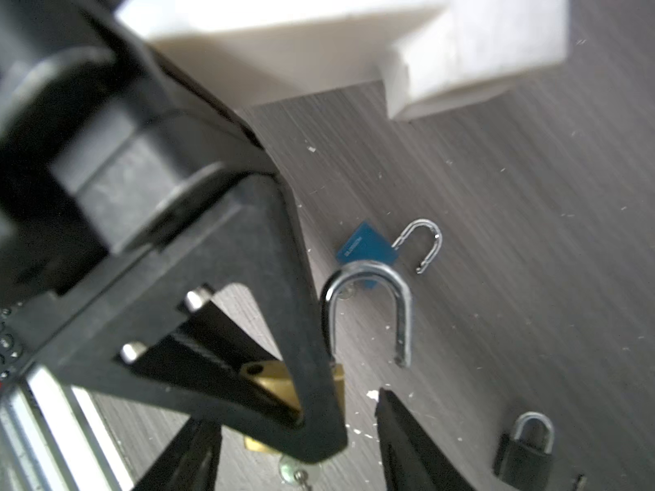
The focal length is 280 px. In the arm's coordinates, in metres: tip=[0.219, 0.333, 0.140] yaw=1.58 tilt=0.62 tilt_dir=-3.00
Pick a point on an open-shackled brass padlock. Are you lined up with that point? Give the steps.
Open-shackled brass padlock: pixel (268, 374)
Where the gripper would land, going straight down: (298, 406)
Offset right in the image ≈ -0.008 m
Offset up in the image ≈ 0.012 m
Image right, in the arm's axes = (cos(yaw), sin(yaw)) = (cos(1.58), sin(1.58)) = (-0.009, 1.000)
Image up, in the arm's axes = (-sin(yaw), cos(yaw)) = (-1.000, -0.009)
Move = offset right × image right + offset up × image up = -0.008 × (-0.009, 1.000) + 0.012 × (-1.000, -0.009) = (-0.012, -0.008) m
Goal = tip + move = (0.219, 0.333) + (-0.012, -0.008) = (0.207, 0.325) m
Length of the move = √((-0.012)² + (-0.008)²) = 0.014 m
Lined up (within 0.02 m)? 0.014 < 0.02, so yes
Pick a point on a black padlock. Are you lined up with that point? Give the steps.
Black padlock: pixel (522, 467)
Where the gripper would land, going straight down: (298, 406)
Offset right in the image ≈ 0.145 m
Offset up in the image ≈ -0.077 m
Image right, in the arm's axes = (cos(yaw), sin(yaw)) = (cos(1.58), sin(1.58)) = (-0.009, 1.000)
Image up, in the arm's axes = (-sin(yaw), cos(yaw)) = (-1.000, -0.009)
Move = offset right × image right + offset up × image up = 0.145 × (-0.009, 1.000) + (-0.077) × (-1.000, -0.009) = (0.076, 0.146) m
Goal = tip + move = (0.219, 0.333) + (0.076, 0.146) = (0.295, 0.479) m
Length of the move = √(0.076² + 0.146²) = 0.165 m
Lined up (within 0.02 m)? 0.165 ≥ 0.02, so no
